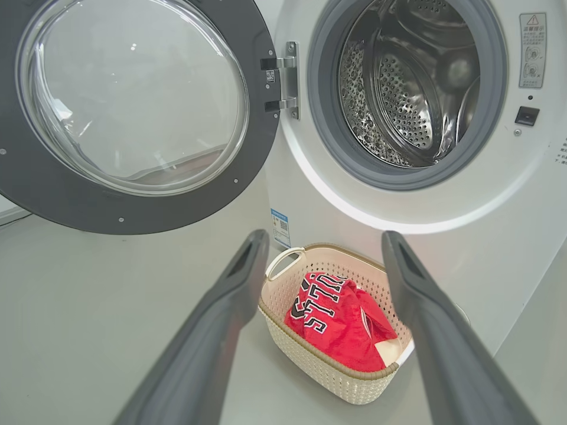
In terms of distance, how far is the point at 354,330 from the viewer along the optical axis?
20.32 inches

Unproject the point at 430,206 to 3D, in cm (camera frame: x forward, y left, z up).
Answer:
(47.7, -25.3, 1.2)

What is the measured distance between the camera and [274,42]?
1.871 ft

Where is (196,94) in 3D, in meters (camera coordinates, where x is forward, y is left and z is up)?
(0.484, 0.136, 0.187)

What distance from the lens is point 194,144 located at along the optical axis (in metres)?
0.504

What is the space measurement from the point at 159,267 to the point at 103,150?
0.492m

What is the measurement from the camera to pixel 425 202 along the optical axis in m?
0.482

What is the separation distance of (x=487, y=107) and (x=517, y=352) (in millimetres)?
521

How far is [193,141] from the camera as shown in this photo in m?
0.502

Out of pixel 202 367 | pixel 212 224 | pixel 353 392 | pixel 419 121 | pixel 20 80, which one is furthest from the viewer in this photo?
pixel 212 224

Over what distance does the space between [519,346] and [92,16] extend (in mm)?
931

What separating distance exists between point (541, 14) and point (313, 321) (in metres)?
0.529

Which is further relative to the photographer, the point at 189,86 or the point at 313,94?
the point at 313,94

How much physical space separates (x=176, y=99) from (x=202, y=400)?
487mm

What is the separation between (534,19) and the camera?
302 millimetres

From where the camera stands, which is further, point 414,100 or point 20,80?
point 414,100

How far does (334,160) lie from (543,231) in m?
0.371

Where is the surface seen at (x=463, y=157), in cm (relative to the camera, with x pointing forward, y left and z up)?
(40.7, -26.6, 8.3)

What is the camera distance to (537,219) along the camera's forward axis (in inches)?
13.76

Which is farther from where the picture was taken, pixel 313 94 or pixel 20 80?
pixel 313 94

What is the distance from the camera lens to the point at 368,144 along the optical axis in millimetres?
645

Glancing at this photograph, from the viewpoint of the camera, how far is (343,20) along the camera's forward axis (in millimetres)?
482

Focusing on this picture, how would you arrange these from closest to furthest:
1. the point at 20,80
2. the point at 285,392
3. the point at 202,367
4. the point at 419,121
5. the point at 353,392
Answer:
the point at 202,367 → the point at 20,80 → the point at 353,392 → the point at 285,392 → the point at 419,121
